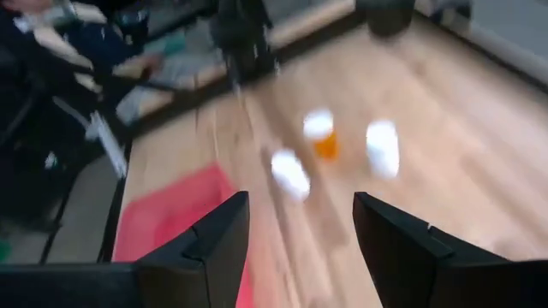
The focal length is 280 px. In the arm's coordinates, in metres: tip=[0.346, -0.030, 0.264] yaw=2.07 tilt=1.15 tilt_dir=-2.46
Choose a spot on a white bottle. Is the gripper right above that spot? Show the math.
White bottle: at (383, 150)
Going straight down, the gripper lands: below the picture
Gap right in the picture ≈ 0.051 m
Gap up in the picture ≈ 0.186 m
Picture right, in the arm's axes = (cos(yaw), sin(yaw)) = (cos(2.07), sin(2.07)) = (-0.479, 0.878)
Picture up, in the arm's axes = (-sin(yaw), cos(yaw)) = (-0.878, -0.479)
Move = gap right × picture right + gap up × picture up = 0.051 × (-0.479, 0.878) + 0.186 × (-0.878, -0.479) = (-0.188, -0.044) m
Goal = tip + move = (0.346, -0.030) + (-0.188, -0.044) = (0.158, -0.074) m
Length of the move = √((-0.188)² + (-0.044)²) = 0.193 m
Lined up (within 0.02 m)? 0.193 ≥ 0.02, so no
